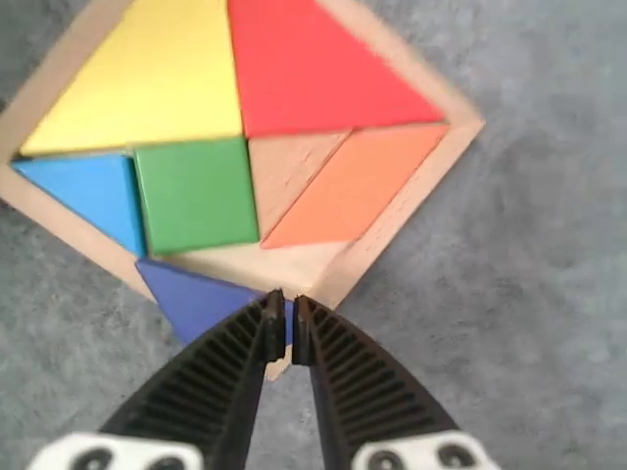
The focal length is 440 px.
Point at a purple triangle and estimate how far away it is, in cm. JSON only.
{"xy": [196, 293], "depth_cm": 14.1}
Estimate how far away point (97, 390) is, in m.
0.160
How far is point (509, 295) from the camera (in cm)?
17.5
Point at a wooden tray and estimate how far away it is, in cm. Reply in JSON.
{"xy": [468, 125], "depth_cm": 15.4}
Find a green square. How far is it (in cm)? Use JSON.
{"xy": [194, 190], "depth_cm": 14.6}
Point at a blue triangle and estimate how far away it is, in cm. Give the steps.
Pixel: (83, 186)
Edge pixels: (76, 213), (118, 154)
Size in the image = √((118 - 76)² + (213 - 154)²) = 72 px
True size ≈ 2.3 cm
Distance = focal length · true size / size in the image = 440 · 2.3 / 72 = 14.1 cm
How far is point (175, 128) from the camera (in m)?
0.141
